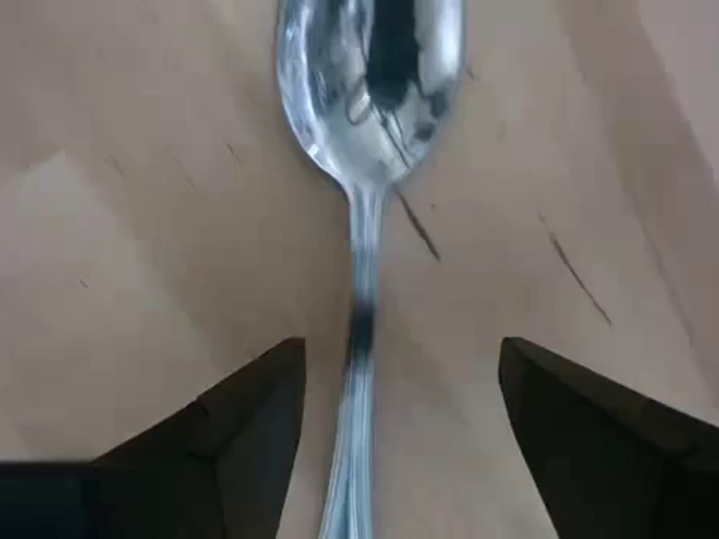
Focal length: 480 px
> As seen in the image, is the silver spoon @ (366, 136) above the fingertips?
Yes.
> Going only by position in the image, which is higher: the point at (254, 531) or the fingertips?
The fingertips are higher in the image.
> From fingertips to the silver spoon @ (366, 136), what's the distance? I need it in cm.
My estimate: 4.9 centimeters.
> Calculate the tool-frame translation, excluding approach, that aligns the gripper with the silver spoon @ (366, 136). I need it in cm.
Go 0.9 centimeters left and 4.7 centimeters up.
